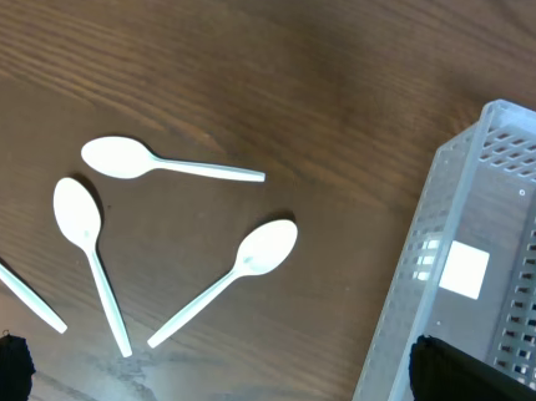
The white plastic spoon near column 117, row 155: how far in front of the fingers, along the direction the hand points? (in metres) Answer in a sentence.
Along the gripper's pointing direction, the white plastic spoon near column 117, row 155 lies ahead of the fingertips by 0.289 m.

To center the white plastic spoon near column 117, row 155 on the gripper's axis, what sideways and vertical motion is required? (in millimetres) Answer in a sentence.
It's 90 mm to the left and 42 mm down in the gripper's frame.

